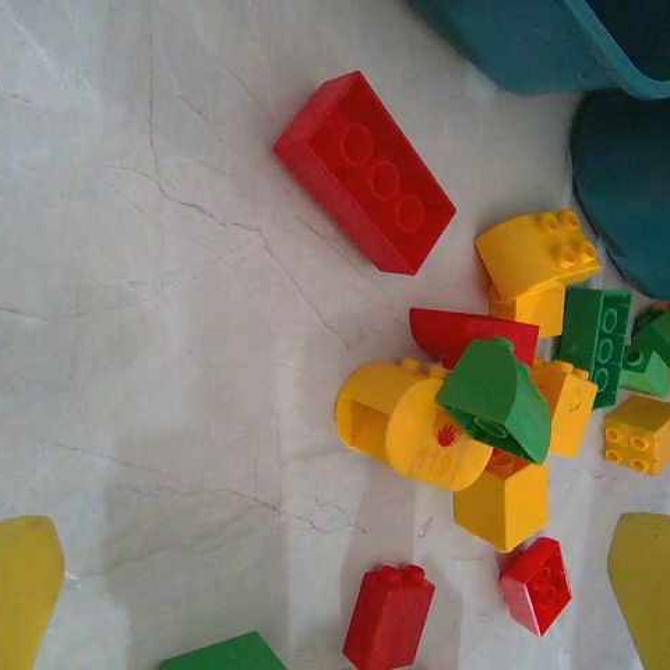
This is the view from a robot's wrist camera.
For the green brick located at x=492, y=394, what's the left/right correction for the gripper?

0.055 meters to the right

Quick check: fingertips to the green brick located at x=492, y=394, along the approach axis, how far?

0.091 meters

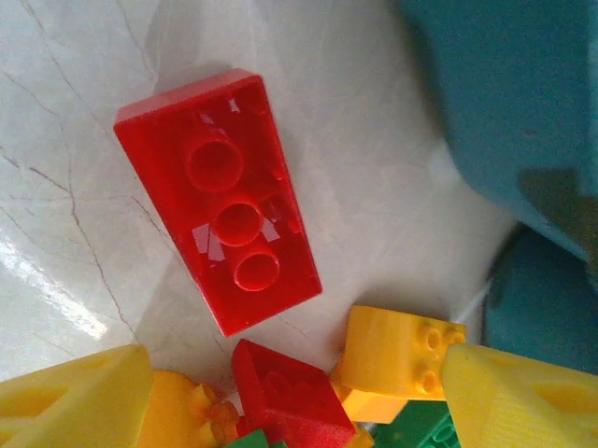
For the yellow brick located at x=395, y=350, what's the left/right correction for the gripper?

0.038 meters to the right

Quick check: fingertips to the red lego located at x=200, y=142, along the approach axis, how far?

0.011 meters

